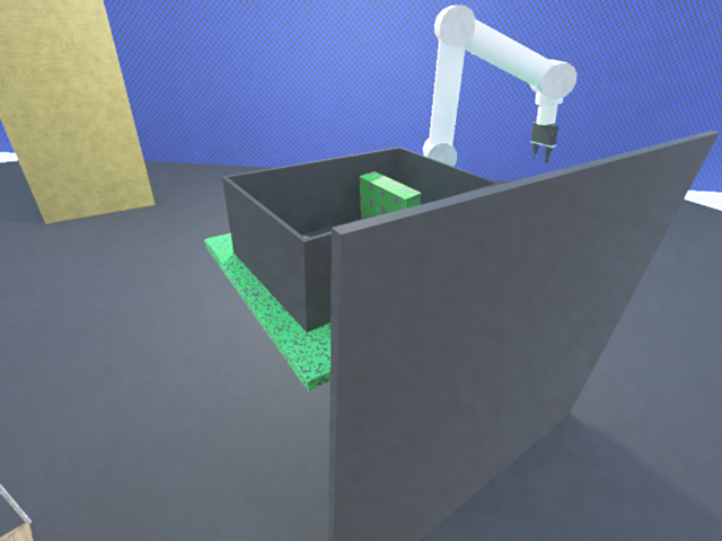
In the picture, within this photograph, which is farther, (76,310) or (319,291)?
(76,310)

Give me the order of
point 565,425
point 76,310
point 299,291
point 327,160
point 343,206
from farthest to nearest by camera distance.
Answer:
1. point 76,310
2. point 565,425
3. point 343,206
4. point 327,160
5. point 299,291

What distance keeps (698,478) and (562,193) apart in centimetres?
153.6

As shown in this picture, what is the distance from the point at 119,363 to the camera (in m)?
1.813

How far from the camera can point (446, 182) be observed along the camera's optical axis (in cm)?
115.8

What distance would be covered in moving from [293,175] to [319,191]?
0.105 m

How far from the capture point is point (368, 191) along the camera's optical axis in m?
1.175

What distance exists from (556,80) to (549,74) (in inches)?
1.15

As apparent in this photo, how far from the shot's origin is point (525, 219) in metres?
0.662

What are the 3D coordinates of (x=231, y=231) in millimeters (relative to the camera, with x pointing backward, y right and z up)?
(-1034, -346, 104)

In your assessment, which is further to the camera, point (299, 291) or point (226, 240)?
point (226, 240)

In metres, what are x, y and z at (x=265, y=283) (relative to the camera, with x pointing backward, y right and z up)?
(-0.939, -0.232, -0.032)

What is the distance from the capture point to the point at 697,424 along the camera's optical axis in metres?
1.689

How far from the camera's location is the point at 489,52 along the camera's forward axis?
3.851ft

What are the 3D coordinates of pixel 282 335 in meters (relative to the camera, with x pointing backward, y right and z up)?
(-0.812, -0.165, -0.136)

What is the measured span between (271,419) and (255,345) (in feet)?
1.507

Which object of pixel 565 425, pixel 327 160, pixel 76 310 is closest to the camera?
pixel 327 160

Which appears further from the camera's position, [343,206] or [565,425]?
[565,425]

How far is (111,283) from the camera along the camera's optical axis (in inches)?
91.96

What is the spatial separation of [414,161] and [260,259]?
61.2 cm

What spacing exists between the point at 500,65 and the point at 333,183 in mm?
642

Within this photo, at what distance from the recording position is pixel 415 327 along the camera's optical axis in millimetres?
622

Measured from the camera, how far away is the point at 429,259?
557mm
